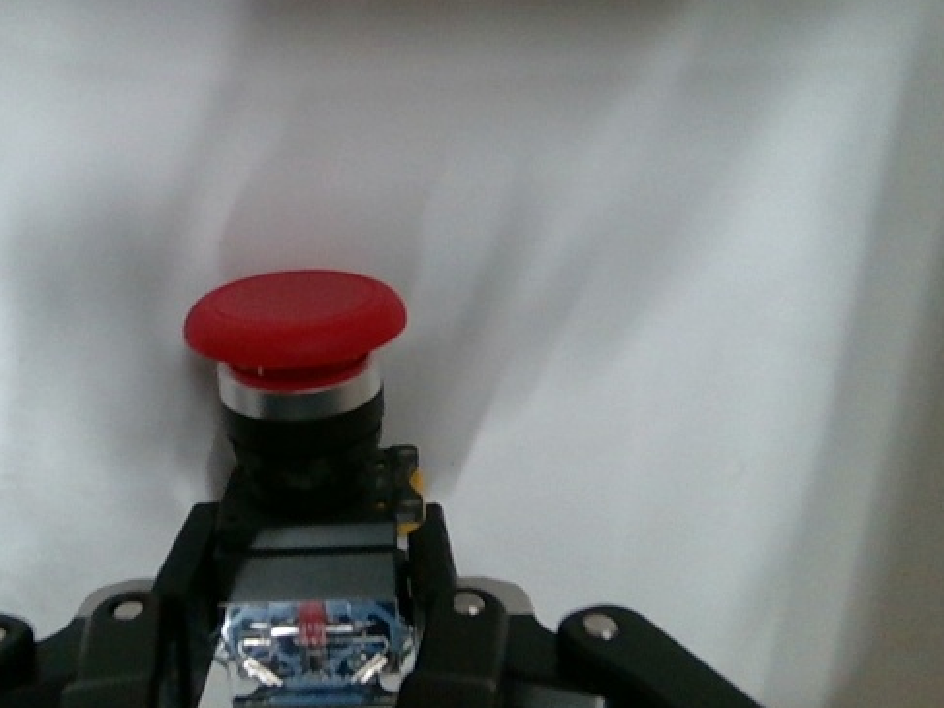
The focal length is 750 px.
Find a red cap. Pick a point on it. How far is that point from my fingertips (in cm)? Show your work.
Where the fingertips would meet: pixel (315, 542), depth: about 16.4 cm
Red cap: pixel (307, 324), depth: about 12.5 cm
Forward = object depth - fingertip depth = 12.5 - 16.4 = -3.9 cm
Right of the fingertips: about 0.1 cm
Down from the fingertips: about -5.0 cm
Distance = sqrt(forward^2 + right^2 + down^2) = sqrt((-3.9)^2 + 0.1^2 + (-5.0)^2) = 6.3 cm
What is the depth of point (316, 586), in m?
0.132
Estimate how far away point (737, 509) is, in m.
0.196
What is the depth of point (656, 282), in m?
0.168
